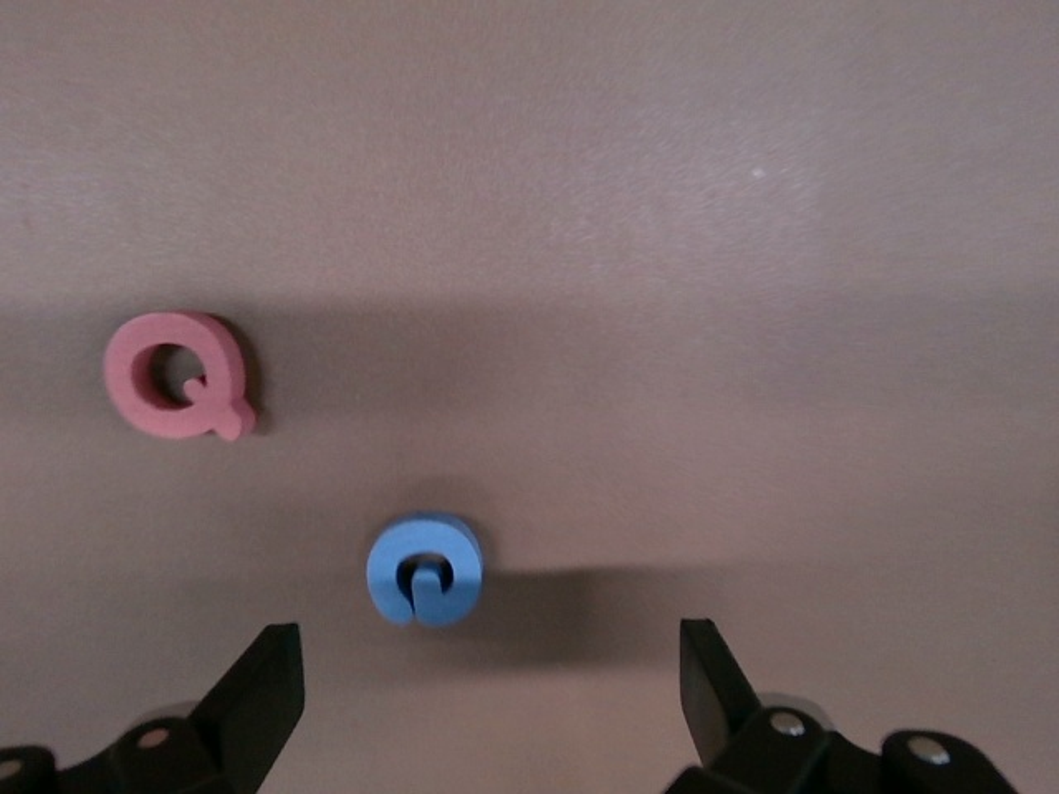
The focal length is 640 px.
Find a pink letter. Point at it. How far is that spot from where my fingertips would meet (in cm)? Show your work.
Where the fingertips would meet: pixel (491, 632), depth: about 16.4 cm
Pink letter: pixel (219, 409), depth: about 16.1 cm
Ahead = object depth - fingertip depth = 16.1 - 16.4 = -0.3 cm
Right of the fingertips: about -6.8 cm
Down from the fingertips: about -5.7 cm
Distance = sqrt(ahead^2 + right^2 + down^2) = sqrt((-0.3)^2 + (-6.8)^2 + (-5.7)^2) = 8.9 cm
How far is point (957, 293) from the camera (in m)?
0.17
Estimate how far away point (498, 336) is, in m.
0.17
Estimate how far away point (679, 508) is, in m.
0.18
